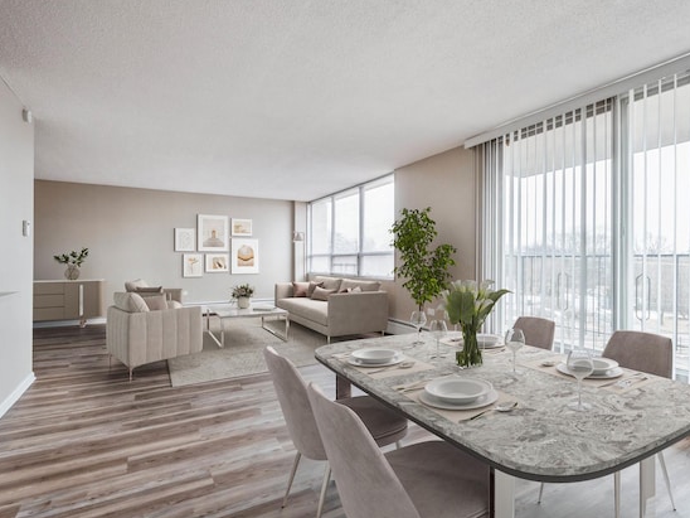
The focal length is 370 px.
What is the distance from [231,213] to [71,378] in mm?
4979

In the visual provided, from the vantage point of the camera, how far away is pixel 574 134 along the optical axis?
3354mm

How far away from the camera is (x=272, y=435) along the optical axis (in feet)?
8.22

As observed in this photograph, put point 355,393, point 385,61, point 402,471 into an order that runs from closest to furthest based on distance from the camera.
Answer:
point 402,471 → point 385,61 → point 355,393

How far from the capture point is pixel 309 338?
17.7ft

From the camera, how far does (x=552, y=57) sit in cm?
254

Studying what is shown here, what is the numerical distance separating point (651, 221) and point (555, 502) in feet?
7.05

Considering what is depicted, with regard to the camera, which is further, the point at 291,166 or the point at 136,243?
the point at 136,243

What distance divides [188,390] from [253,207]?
5518mm

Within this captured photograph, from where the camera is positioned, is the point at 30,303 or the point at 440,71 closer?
the point at 440,71

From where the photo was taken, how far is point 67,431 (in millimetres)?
2500

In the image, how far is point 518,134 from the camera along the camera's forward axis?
3812mm

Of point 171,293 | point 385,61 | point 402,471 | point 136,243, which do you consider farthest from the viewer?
point 136,243

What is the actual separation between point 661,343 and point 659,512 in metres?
0.80

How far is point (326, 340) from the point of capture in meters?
5.25

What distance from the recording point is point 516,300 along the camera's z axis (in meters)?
3.91

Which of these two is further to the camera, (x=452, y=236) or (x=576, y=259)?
(x=452, y=236)

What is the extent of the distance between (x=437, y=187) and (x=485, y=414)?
404 cm

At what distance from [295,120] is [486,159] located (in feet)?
7.05

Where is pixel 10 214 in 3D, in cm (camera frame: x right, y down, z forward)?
(-270, -36, 291)

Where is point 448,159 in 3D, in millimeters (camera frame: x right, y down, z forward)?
(1305, -1258, 4722)

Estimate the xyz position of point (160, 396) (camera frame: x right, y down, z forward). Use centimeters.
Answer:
(-159, 118, 315)

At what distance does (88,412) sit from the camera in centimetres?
280
